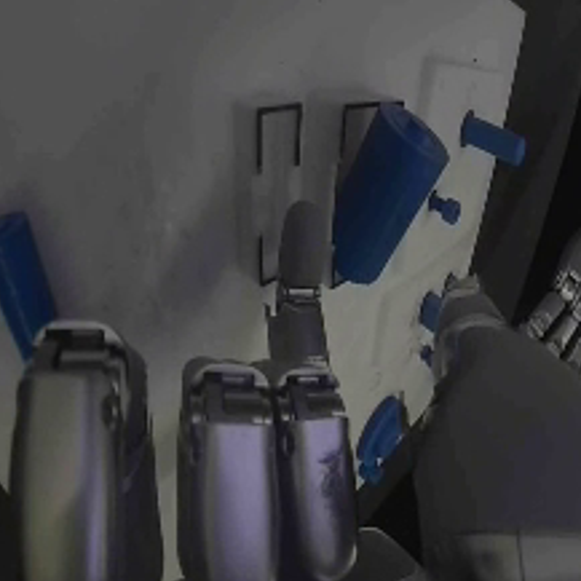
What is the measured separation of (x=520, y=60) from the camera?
26.2 cm

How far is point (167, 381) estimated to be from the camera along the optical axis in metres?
0.14

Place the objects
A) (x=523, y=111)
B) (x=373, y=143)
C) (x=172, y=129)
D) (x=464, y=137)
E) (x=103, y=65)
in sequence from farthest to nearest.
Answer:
1. (x=523, y=111)
2. (x=464, y=137)
3. (x=373, y=143)
4. (x=172, y=129)
5. (x=103, y=65)

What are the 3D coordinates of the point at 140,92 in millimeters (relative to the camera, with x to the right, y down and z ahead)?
(-46, -47, 99)

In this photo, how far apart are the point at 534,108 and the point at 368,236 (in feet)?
1.10

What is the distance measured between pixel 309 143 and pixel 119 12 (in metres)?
0.07

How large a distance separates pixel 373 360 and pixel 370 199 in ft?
0.48

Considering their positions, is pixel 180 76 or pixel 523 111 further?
pixel 523 111

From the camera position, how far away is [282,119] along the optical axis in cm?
12.3

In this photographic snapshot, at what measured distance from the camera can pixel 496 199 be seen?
33.4cm

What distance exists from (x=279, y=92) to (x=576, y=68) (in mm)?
591

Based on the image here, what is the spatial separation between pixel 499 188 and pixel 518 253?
0.22 meters

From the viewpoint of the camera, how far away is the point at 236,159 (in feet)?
0.42

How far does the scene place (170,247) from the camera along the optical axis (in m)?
0.12

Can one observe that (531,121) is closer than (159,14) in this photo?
No

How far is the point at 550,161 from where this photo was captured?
1.514 ft

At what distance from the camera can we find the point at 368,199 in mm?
140

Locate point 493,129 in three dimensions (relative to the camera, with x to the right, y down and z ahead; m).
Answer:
(0.130, -0.088, 0.202)

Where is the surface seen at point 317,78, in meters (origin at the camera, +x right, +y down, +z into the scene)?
(0.009, -0.069, 0.138)

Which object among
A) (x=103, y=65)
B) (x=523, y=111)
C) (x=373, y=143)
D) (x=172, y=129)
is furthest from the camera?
(x=523, y=111)

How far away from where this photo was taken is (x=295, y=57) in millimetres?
128

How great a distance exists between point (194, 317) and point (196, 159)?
50mm
